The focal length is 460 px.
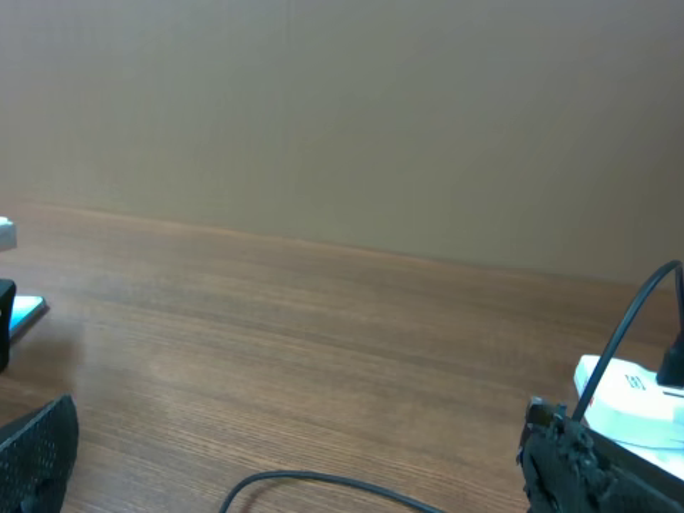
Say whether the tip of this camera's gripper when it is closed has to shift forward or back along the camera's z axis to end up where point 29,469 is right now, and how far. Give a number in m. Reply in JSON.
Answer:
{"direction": "back", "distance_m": 0.021}

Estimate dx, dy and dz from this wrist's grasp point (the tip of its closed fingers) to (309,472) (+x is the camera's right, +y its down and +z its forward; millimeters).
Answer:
(-13, 108, 210)

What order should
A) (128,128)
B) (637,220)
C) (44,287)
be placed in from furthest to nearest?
(128,128) > (637,220) > (44,287)

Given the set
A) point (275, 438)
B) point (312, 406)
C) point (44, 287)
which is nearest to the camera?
point (275, 438)

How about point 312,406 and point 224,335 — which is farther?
point 224,335

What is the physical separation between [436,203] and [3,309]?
0.475 m

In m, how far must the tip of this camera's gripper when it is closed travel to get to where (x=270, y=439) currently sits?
0.254

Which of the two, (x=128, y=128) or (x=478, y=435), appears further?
(x=128, y=128)

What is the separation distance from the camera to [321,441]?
329 millimetres

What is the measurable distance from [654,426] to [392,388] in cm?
17.4

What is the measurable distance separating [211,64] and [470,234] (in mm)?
395

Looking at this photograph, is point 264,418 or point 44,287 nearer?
point 264,418

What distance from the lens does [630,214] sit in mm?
560

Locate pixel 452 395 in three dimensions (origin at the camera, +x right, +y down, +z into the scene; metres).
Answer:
(0.089, 0.113, 0.384)

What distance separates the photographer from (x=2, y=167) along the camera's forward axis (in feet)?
2.324

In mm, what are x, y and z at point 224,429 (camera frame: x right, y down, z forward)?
(-86, 126, 329)

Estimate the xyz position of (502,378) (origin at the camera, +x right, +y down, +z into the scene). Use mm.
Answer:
(137, 105, 411)

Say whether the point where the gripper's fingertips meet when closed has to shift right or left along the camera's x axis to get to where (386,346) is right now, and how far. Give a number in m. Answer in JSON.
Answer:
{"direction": "right", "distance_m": 0.050}

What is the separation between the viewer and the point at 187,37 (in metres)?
0.567

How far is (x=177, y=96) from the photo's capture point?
0.602 metres

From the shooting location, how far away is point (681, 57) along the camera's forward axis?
488 millimetres

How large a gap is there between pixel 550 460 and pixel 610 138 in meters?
0.536

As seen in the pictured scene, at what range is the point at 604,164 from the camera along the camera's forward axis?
54.2 centimetres

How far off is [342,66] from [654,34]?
31.5 centimetres

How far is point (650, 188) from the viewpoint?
0.544 m

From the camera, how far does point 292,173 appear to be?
616mm

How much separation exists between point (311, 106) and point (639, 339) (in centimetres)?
43.7
